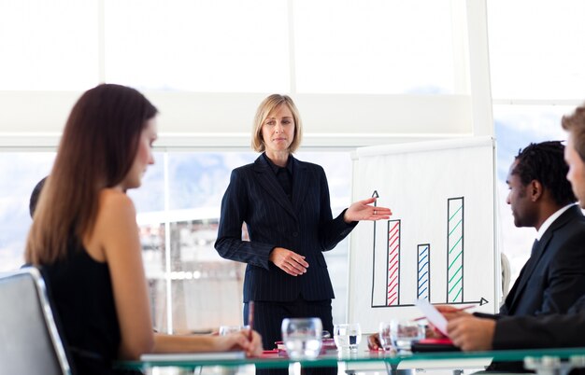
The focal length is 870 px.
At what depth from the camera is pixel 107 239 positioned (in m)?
1.94

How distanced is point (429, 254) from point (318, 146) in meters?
1.61

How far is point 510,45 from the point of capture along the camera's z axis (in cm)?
682

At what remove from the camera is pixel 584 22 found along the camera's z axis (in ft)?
22.7

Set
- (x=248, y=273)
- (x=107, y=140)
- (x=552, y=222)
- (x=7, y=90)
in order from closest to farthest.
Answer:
(x=107, y=140) → (x=552, y=222) → (x=248, y=273) → (x=7, y=90)

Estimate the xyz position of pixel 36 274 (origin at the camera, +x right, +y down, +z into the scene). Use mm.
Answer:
(-543, 186, 1839)

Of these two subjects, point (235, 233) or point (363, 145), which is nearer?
point (235, 233)

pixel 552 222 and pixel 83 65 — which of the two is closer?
pixel 552 222

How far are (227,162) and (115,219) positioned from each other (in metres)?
4.31

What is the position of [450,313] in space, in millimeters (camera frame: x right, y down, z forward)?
(422, 337, 2305)

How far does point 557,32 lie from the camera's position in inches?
271

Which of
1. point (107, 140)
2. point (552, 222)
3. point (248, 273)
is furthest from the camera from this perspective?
point (248, 273)

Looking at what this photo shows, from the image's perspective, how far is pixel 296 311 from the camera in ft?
13.0

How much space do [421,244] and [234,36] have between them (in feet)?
7.67

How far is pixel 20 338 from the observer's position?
1930 mm

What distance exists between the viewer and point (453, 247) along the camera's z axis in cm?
489

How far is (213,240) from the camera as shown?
6281 millimetres

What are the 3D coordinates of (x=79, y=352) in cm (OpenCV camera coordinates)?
(-47, 37, 193)

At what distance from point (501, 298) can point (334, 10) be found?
2.81 m

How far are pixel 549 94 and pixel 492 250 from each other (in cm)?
254

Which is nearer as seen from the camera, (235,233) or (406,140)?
(235,233)

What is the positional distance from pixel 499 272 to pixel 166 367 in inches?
126

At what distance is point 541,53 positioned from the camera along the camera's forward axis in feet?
22.5
